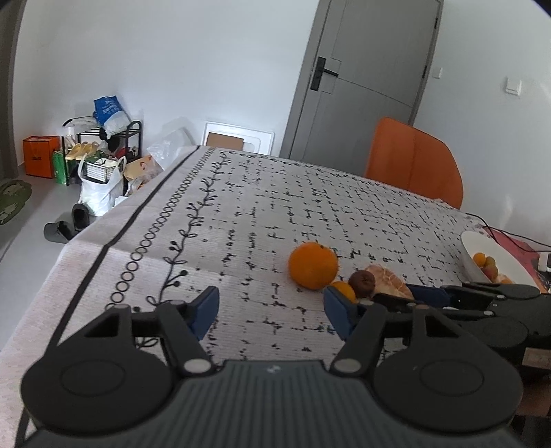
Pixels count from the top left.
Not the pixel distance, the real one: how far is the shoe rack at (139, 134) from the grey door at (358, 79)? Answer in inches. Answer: ~61.5 in
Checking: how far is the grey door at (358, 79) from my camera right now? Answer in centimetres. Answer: ~143.0 cm
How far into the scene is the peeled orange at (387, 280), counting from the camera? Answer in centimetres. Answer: ~22.9 cm
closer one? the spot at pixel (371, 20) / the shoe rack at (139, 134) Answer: the spot at pixel (371, 20)
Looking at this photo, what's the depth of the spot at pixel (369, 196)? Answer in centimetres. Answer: ~44.4 cm
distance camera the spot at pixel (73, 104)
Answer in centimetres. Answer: ~137.2 cm
